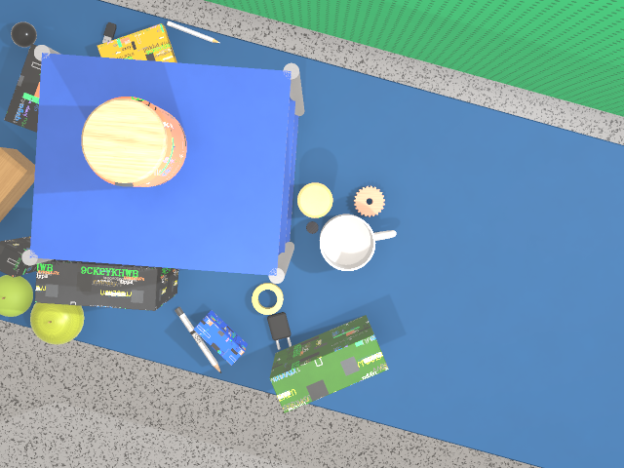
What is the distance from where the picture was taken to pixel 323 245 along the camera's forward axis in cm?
154.8

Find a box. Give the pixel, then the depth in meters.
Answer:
(104,285), 1.337 meters

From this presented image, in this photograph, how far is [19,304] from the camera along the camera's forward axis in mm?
1502

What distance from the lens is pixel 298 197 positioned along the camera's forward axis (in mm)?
1417

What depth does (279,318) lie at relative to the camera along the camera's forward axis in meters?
1.544

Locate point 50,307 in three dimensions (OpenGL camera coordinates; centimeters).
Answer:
(-40.9, -11.5, -148.5)

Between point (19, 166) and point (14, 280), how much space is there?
18.4 cm

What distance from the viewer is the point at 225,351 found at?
148.3cm

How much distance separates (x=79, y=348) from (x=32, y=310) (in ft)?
3.213

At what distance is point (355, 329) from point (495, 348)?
25.9 cm

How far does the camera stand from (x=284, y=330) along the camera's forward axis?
1.545m

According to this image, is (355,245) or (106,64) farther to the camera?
(355,245)

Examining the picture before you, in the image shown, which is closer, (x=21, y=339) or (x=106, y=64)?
(x=106, y=64)

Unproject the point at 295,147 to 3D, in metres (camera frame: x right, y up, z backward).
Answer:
(-0.026, 0.139, -1.535)

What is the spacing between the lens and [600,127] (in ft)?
7.944

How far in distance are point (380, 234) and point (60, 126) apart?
0.600 m

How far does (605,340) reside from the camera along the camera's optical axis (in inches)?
61.34

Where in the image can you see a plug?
(279, 328)

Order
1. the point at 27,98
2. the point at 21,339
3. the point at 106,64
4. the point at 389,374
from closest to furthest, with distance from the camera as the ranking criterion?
the point at 106,64, the point at 27,98, the point at 389,374, the point at 21,339
